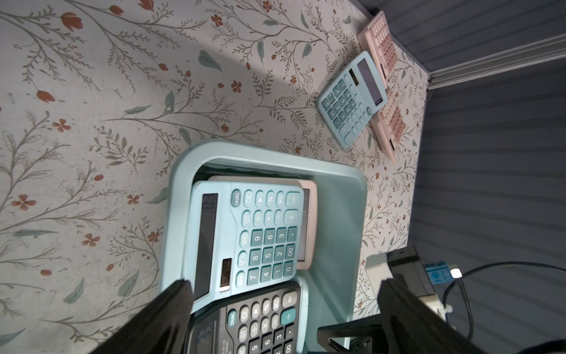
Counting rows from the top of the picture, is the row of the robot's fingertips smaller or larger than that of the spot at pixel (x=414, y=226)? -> larger
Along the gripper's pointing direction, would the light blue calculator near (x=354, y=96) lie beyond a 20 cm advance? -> yes
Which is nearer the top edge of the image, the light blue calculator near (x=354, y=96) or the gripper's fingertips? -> the light blue calculator near (x=354, y=96)
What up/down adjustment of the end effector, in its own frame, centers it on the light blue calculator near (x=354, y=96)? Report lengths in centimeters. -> up: 4.2
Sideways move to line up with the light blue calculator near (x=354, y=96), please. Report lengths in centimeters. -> right: 14.7
